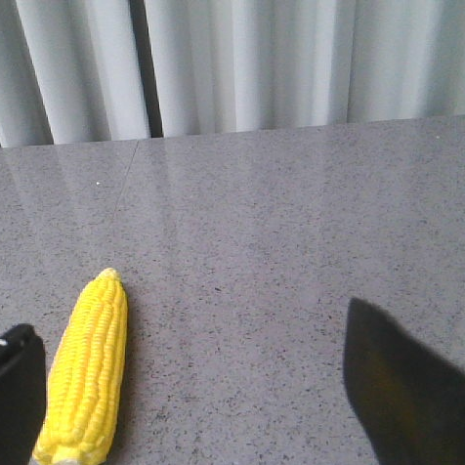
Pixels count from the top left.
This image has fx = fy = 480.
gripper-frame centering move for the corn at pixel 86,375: 7.0 cm to the left / 13.1 cm down.
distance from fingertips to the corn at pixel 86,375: 21.8 cm.
